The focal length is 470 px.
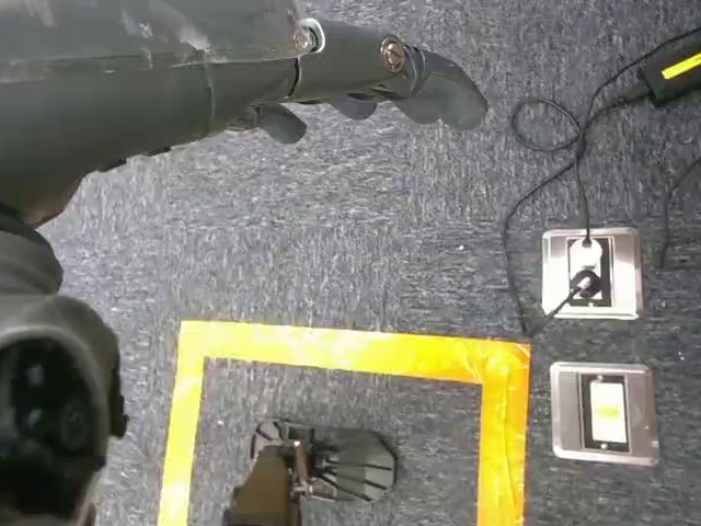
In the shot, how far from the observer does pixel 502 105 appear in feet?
2.194

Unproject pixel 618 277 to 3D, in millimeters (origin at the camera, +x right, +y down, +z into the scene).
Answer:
(337, 19, 572)

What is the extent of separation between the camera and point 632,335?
0.556 m

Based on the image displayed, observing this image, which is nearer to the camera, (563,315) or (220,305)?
(563,315)

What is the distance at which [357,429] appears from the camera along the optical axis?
67.5 centimetres

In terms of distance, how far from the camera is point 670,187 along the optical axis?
1.850 ft

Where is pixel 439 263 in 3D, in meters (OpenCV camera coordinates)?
(0.128, 0.001, 0.667)

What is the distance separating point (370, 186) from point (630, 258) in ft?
1.232

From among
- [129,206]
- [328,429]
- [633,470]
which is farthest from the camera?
[129,206]

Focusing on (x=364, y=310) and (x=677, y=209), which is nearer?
(x=677, y=209)

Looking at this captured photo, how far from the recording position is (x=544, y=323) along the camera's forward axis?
23.56 inches

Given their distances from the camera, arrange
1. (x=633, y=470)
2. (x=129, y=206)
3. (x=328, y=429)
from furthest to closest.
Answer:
(x=129, y=206) → (x=328, y=429) → (x=633, y=470)

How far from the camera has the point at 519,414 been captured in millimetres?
592

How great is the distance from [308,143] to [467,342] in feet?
1.367

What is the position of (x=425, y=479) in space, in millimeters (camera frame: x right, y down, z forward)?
(101, 292, 625)

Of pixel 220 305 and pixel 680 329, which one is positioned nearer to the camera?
pixel 680 329

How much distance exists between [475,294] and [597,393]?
19.4 centimetres

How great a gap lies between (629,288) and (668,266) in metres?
0.052

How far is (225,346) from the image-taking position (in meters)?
0.796

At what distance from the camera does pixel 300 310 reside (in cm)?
74.7

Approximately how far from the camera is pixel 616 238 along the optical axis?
1.903 ft

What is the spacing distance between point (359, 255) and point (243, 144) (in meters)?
0.316

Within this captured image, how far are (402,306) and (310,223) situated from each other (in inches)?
8.19
